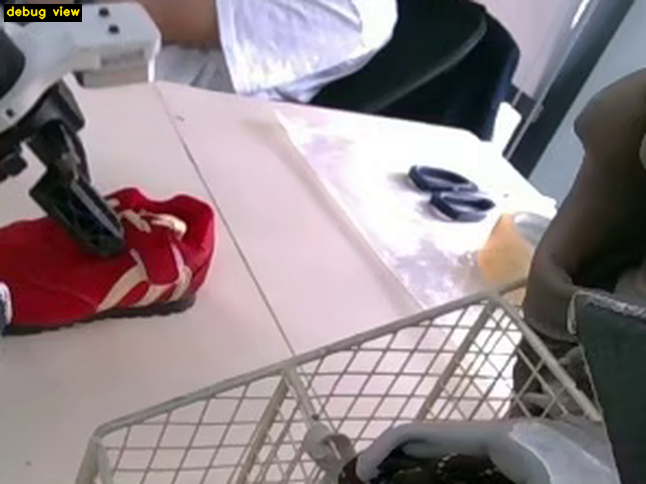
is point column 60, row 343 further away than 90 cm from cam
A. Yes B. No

B

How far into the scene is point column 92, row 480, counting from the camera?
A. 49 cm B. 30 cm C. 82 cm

B

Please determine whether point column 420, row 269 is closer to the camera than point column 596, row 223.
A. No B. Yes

A

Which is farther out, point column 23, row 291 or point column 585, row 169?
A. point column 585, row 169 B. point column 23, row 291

B

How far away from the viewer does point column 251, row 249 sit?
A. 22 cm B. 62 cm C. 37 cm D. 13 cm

B

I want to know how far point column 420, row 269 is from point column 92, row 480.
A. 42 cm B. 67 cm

A

